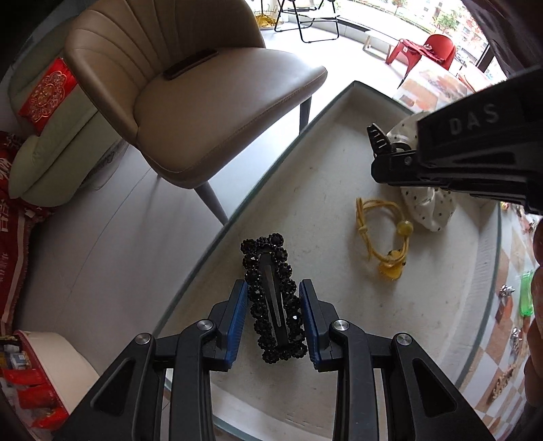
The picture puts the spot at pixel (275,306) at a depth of 12 cm.
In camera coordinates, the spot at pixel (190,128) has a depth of 34 cm.
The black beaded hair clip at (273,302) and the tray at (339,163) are 12 cm apart.
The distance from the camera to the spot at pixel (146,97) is 39 cm.
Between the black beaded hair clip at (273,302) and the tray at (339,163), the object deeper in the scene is the tray.
